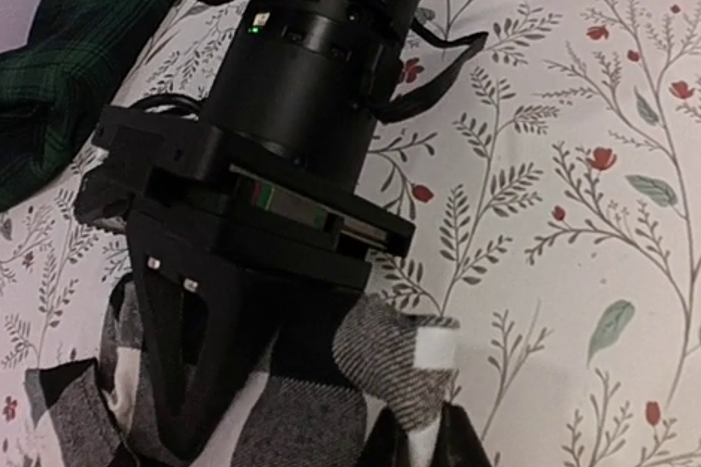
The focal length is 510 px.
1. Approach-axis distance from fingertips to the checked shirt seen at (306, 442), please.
0.009 metres.
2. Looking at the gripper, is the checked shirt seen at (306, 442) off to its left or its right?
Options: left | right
left
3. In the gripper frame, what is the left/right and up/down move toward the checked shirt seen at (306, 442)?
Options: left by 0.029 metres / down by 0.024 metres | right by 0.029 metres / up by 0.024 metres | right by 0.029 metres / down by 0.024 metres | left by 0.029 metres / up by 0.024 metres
left by 0.029 metres / down by 0.024 metres
